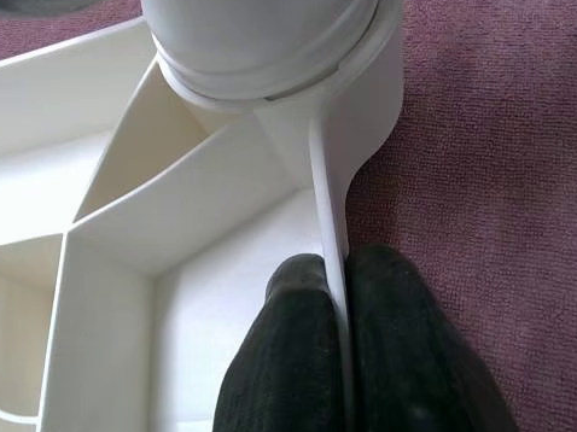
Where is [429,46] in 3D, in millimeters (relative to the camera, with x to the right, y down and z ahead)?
(45, -54, 155)

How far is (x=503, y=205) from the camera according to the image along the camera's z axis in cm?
12.5

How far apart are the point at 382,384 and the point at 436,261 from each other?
0.230 ft

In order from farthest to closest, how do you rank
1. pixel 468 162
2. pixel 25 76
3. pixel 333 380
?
pixel 25 76, pixel 468 162, pixel 333 380

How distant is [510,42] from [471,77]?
1.6cm

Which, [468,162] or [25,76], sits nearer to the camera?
[468,162]

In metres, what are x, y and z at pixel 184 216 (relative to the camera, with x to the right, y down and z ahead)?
(-0.028, 0.000, 0.132)

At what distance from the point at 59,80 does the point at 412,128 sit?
0.118 metres

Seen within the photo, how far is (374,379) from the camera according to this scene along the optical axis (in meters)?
0.061

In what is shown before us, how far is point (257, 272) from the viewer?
0.434ft

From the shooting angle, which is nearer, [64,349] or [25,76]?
[64,349]

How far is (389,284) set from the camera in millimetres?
72

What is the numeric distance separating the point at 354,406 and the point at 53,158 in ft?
0.556

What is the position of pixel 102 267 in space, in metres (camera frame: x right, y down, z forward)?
(-0.050, 0.014, 0.132)

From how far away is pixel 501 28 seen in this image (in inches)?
5.92

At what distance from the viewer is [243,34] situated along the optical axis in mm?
86

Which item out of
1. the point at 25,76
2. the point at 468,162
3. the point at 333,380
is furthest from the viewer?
the point at 25,76

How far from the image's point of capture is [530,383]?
105 millimetres

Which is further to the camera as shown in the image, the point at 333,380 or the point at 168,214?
the point at 168,214

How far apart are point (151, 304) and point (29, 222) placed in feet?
0.248

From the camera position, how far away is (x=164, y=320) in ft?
0.455

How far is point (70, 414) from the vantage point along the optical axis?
11.1 centimetres

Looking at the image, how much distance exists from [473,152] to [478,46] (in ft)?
0.126
